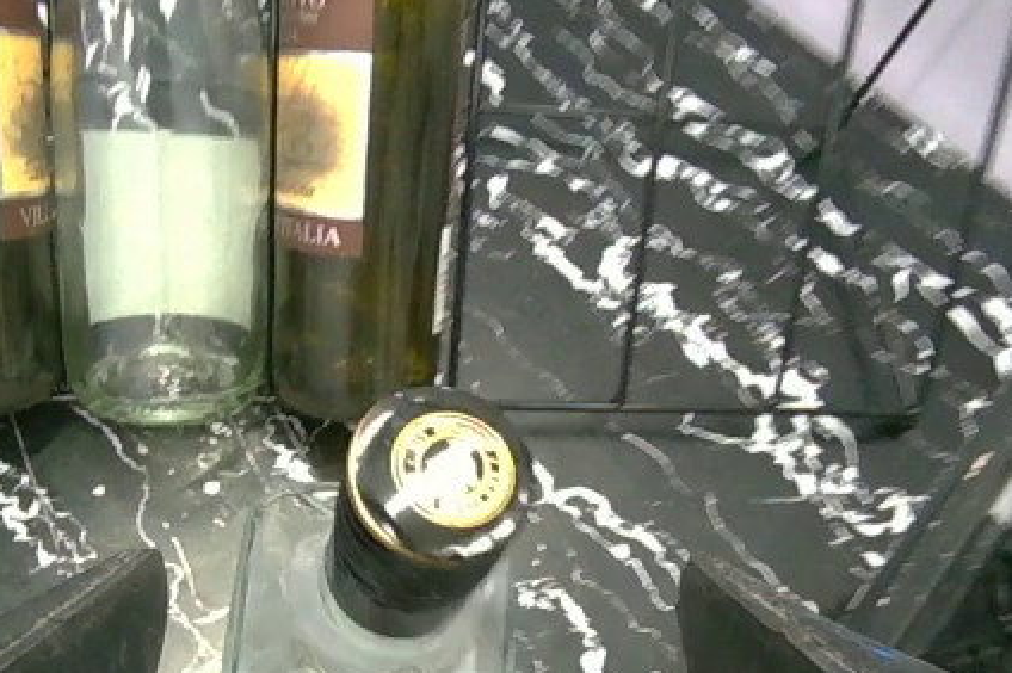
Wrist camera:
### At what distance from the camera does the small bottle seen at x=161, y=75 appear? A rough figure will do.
35 cm

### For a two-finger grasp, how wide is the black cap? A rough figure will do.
3 cm

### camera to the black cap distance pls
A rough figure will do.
14 cm

